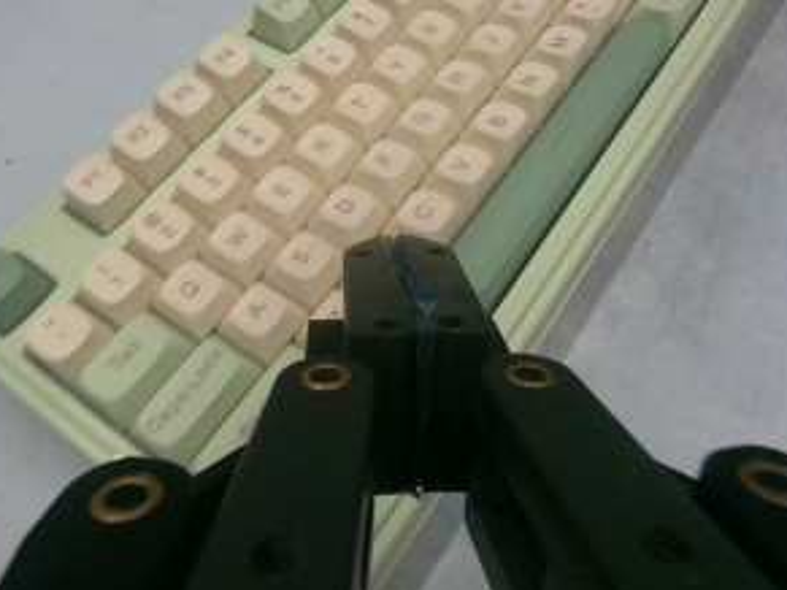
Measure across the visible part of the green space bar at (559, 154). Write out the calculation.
Real size: about 1.7 cm
Endpoints: (535, 138), (586, 173)
Size in the image = sqrt((586 - 535)^2 + (173 - 138)^2) = 62 px
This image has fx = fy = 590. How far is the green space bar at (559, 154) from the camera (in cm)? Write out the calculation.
Depth = focal length * real size / size in the image = 590 * 1.7 / 62 = 16.2 cm
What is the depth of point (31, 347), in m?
0.146
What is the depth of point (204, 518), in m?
0.065
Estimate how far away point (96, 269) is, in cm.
15.3
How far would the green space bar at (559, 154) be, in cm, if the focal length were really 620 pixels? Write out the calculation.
Depth = focal length * real size / size in the image = 620 * 1.7 / 62 = 17.0 cm
